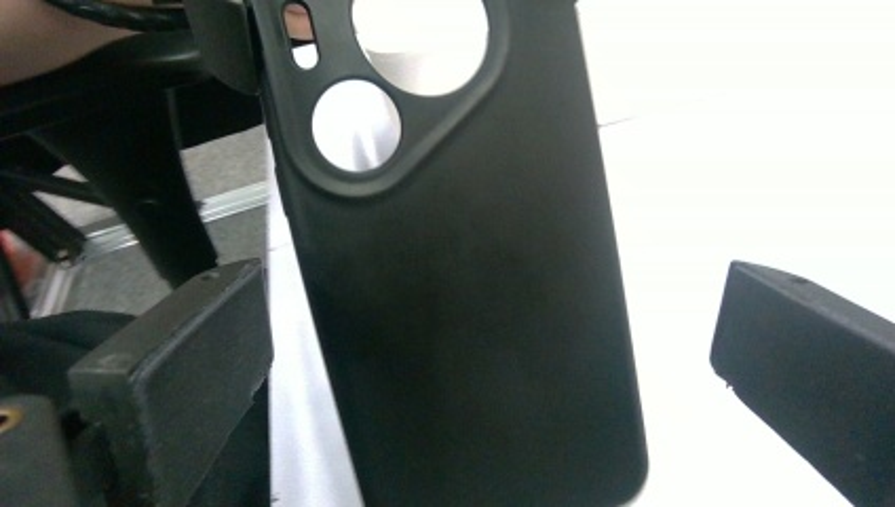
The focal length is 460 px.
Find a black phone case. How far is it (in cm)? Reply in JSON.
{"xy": [454, 243], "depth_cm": 8.8}
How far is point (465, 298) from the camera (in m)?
0.090
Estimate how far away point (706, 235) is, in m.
0.258
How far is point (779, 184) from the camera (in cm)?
27.2
